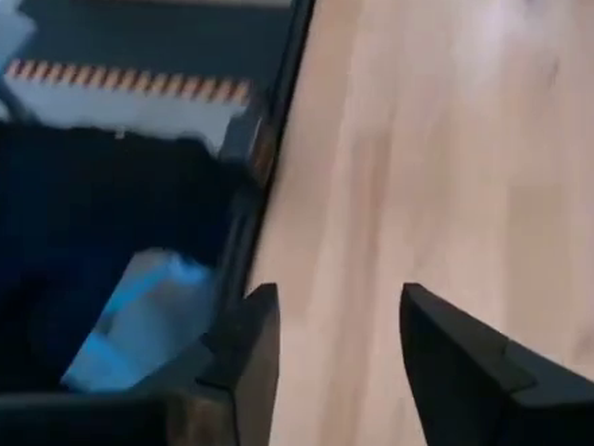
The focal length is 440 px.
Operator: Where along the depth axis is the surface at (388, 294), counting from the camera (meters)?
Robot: Around 0.325 m.
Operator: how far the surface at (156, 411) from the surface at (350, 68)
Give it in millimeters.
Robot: ~427 mm
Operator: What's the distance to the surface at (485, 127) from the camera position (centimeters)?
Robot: Close to 37.1 cm.
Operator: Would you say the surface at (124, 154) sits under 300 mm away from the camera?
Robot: No.
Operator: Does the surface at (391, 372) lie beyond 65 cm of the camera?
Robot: No.
